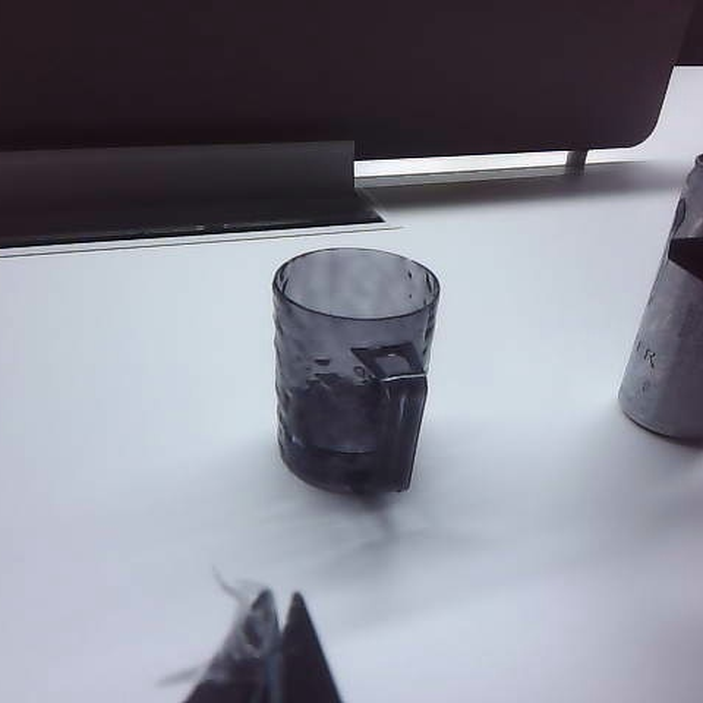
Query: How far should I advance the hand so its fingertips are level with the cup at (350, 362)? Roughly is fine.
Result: Approximately 0.18 m.
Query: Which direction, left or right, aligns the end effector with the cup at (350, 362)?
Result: Right.
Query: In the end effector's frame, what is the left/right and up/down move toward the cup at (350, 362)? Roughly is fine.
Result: 0.01 m to the right, then 0.06 m down.
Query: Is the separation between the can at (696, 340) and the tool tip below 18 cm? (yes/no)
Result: No.
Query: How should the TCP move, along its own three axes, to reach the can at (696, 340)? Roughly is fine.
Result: 0.19 m to the right, then 0.08 m down, then 0.24 m forward.
